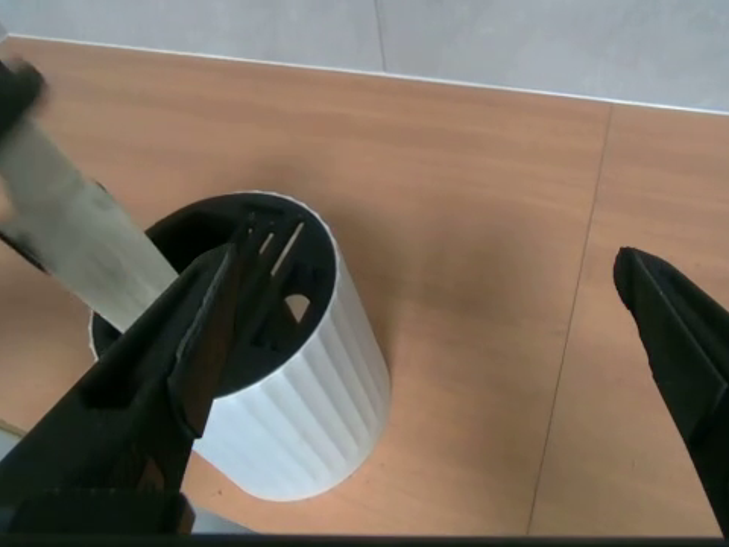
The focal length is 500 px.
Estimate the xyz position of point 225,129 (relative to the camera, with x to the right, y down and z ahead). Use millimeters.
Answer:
(-205, -212, 745)

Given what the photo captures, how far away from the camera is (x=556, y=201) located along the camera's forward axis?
1.845 feet

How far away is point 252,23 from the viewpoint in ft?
2.401

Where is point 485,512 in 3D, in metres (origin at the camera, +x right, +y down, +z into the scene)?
(0.095, 0.188, 0.381)

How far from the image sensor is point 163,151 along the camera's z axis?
75.1cm

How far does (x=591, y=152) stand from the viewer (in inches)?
23.25

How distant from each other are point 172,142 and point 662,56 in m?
0.666

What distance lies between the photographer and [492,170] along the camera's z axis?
0.608 metres

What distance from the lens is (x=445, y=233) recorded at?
559 millimetres

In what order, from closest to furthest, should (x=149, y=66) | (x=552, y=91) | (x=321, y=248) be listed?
(x=321, y=248) < (x=552, y=91) < (x=149, y=66)

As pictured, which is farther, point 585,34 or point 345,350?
point 585,34

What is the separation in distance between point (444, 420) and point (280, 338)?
210mm

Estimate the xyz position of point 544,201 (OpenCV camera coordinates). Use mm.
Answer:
(210, -84, 566)

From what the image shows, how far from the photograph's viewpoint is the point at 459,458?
0.409m

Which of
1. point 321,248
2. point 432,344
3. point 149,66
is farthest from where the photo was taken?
point 149,66

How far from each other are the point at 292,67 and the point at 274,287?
0.577 meters

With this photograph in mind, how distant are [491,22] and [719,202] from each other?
13.19 inches

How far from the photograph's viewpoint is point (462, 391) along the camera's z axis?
1.456 feet

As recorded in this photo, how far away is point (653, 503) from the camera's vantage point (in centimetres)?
36.1

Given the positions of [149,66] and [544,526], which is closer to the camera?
[544,526]

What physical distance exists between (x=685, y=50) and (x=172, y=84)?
738 millimetres

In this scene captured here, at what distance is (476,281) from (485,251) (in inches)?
1.69

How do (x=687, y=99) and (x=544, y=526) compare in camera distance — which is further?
(x=687, y=99)
